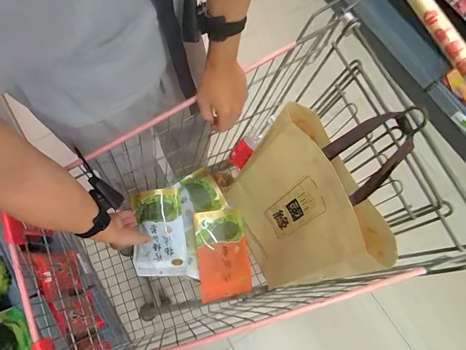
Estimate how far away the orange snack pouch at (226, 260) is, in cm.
77.9
